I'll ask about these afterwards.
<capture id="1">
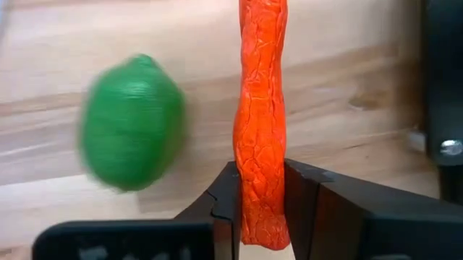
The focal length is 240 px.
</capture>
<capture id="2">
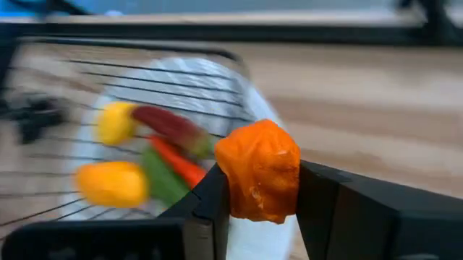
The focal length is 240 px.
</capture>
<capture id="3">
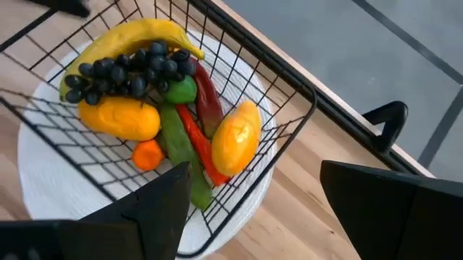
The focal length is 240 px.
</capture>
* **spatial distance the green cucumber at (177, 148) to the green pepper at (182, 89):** 3.1 inches
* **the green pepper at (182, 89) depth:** 12.4 inches
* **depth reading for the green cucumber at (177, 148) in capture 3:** 12.4 inches
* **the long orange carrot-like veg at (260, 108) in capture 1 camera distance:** 3.6 inches
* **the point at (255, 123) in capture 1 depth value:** 3.6 inches
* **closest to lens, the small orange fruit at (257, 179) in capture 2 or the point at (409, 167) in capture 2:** the small orange fruit at (257, 179) in capture 2
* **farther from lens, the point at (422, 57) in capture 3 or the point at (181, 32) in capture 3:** the point at (422, 57) in capture 3
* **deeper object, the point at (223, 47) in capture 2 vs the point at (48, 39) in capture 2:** the point at (48, 39) in capture 2
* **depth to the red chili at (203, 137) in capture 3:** 13.1 inches
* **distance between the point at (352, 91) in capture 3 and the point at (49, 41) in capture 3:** 56.7 inches
